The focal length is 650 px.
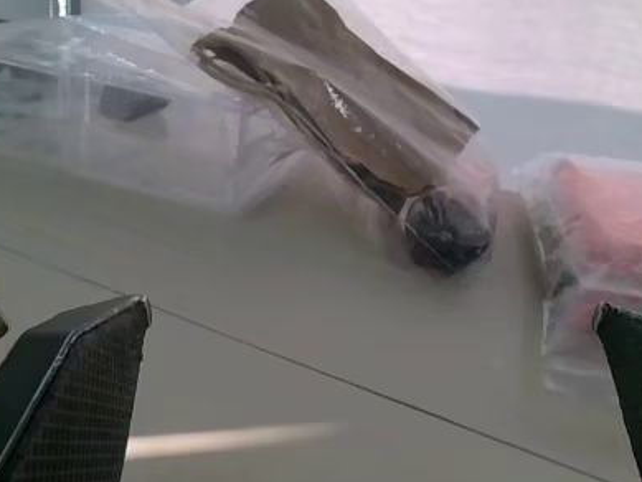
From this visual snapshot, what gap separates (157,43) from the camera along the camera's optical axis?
0.477 m

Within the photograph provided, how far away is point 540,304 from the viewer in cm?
41.5

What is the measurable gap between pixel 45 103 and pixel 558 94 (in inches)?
22.13

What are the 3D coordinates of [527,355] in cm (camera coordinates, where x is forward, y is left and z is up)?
(36.1, -11.3, -6.3)

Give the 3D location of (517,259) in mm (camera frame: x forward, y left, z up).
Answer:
(471, -139, -14)

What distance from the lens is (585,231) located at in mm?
404

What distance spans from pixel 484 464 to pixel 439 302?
142 mm

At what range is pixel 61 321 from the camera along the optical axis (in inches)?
3.22

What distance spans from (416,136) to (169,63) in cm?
18.8

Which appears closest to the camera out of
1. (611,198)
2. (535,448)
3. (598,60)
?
(535,448)

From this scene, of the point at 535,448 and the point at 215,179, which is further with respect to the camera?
the point at 215,179

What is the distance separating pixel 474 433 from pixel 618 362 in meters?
0.209

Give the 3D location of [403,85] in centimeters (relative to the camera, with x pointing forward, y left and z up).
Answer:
(54.2, -6.6, 12.5)

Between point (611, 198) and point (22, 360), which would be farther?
point (611, 198)

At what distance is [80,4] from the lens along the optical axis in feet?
3.311

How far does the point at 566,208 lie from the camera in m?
0.435

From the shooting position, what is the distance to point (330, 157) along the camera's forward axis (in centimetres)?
47.1

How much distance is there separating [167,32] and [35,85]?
0.141m

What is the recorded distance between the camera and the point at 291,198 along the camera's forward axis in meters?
0.536

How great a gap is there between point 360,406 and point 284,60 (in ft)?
0.841

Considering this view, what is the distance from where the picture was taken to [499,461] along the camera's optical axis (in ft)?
0.909

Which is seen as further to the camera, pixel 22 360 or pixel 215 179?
pixel 215 179

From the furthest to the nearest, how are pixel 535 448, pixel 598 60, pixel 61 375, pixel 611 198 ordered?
pixel 598 60 > pixel 611 198 > pixel 535 448 > pixel 61 375
